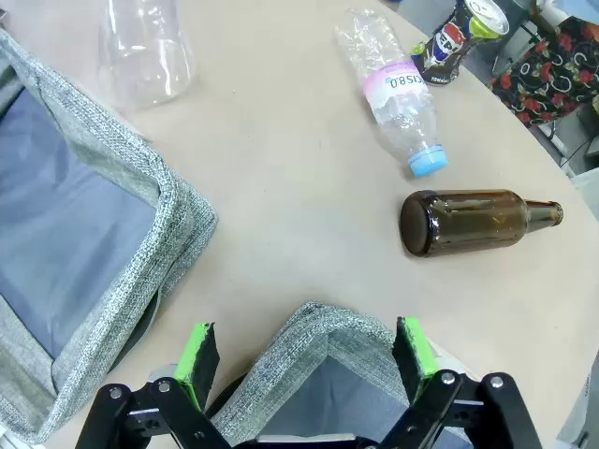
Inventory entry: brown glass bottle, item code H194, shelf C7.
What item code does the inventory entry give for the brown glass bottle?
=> Item code H194
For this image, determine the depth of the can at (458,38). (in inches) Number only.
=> 9.6
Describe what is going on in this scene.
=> A gripper with green pads on its fingers is held over a light tabletop. Several drink containers are on the table, including a brown bottle lying on its side, a clear plastic bottle with a blue cap and a dark can. Two grey fabric bins are also in view, one at the left and one near the gripper.
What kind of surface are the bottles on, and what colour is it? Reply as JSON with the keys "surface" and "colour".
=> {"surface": "table", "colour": "beige"}
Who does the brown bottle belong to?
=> The photo doesn't show who owns the brown bottle, so I can't tell.
